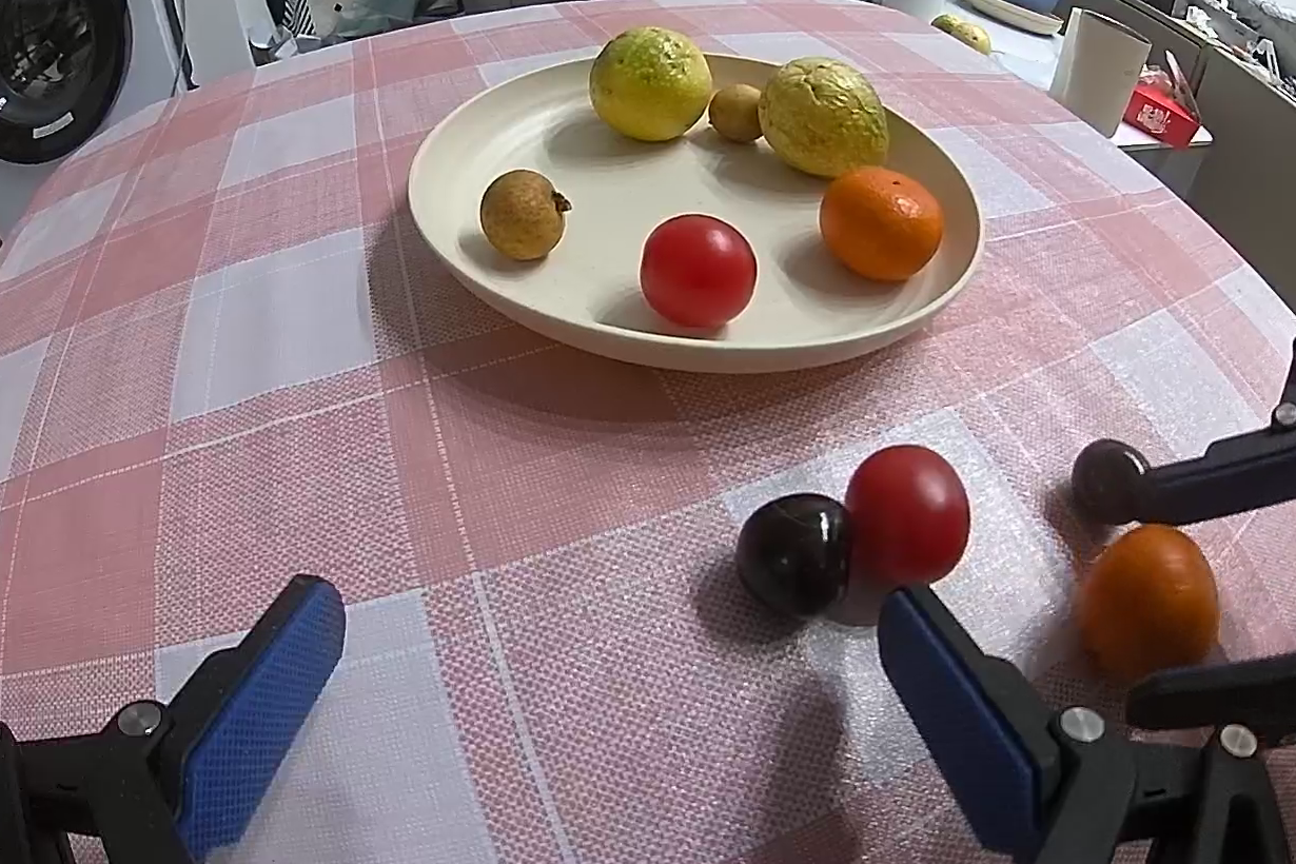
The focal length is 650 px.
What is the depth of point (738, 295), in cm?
16.9
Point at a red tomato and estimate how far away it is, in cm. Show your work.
Position in the image: (699, 264)
Endpoints: (642, 261), (756, 281)
Apparent span = sqrt((756 - 642)**2 + (281 - 261)**2) = 116 px
Real span ~ 3.1 cm
Distance from the camera = focal length * real span / apparent span = 650 * 3.1 / 116 = 17.4 cm
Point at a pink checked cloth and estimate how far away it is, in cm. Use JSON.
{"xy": [587, 830], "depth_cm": 10.3}
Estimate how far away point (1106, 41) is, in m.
0.431
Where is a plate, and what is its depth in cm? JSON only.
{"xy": [810, 312], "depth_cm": 18.9}
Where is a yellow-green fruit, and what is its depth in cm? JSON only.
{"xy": [652, 83], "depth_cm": 22.5}
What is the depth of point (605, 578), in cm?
13.9
